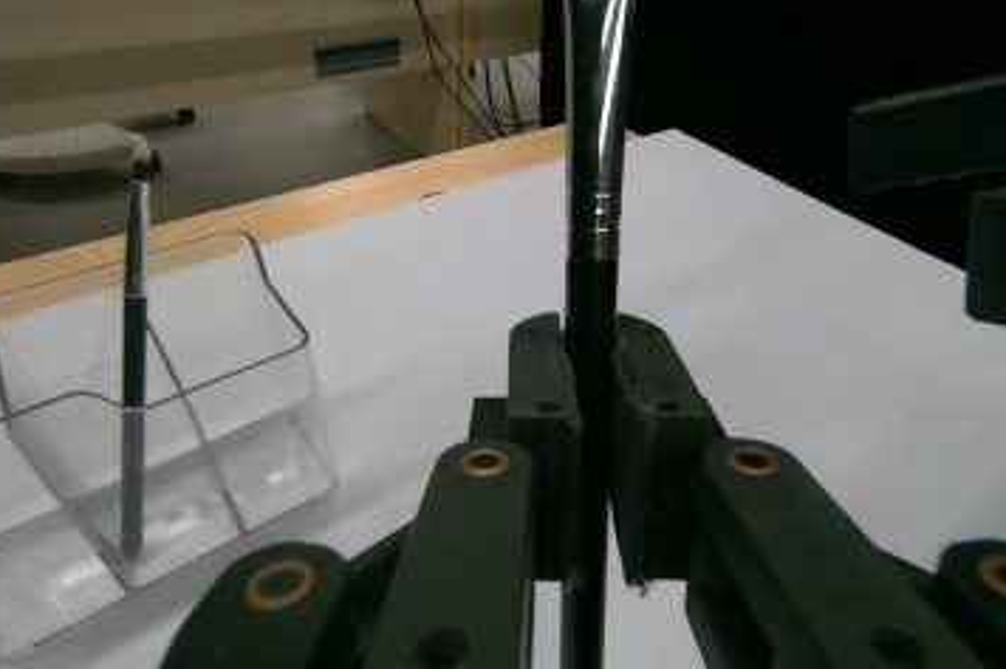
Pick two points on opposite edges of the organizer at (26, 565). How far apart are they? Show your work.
Actual size ≈ 11.4 cm
Opposite edges: (55, 279), (142, 586)
Apparent size = √((142 − 55)² + (586 − 279)²) = 319 px
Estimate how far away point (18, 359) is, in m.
0.205
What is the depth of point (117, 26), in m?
1.131
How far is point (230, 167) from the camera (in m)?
1.742
